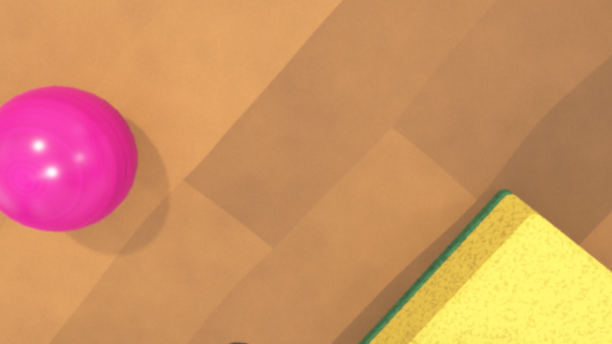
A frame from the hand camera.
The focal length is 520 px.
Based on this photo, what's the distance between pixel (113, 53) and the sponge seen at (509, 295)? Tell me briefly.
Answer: Around 16.9 cm.
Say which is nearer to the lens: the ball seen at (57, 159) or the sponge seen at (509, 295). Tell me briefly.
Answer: The ball, I think.
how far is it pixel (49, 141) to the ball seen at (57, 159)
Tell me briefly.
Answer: 0.6 cm
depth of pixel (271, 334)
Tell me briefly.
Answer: 22.6 cm, roughly.
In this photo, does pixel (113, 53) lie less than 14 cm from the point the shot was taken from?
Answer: no
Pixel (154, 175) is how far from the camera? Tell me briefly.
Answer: Approximately 20.5 cm.
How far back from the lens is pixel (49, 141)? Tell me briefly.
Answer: Roughly 15.4 cm from the viewpoint.
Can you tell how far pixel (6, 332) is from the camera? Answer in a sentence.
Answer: Pixel (6, 332) sits about 22.5 cm away.
